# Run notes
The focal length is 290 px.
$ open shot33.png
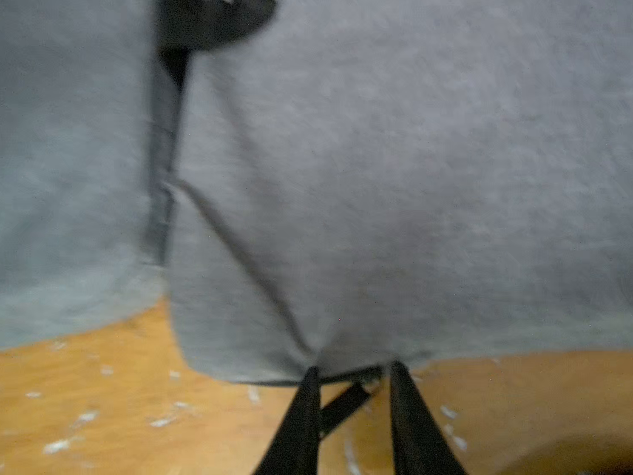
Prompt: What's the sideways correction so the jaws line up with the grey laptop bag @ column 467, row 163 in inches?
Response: 1.7 to the right

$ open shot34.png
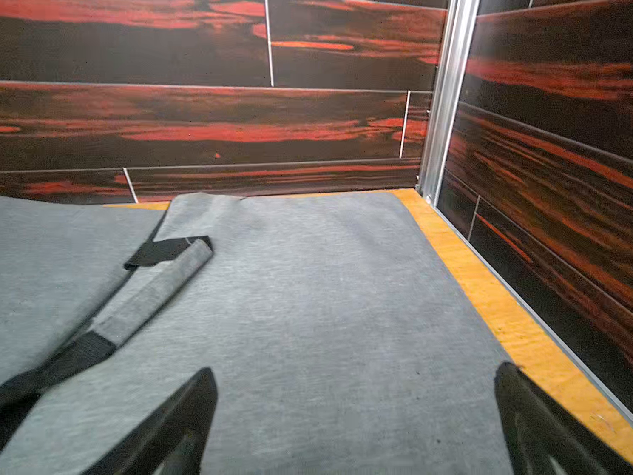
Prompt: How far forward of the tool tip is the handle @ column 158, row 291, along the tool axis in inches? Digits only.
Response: 4.6

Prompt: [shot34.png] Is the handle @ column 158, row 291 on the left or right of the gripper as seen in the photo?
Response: left

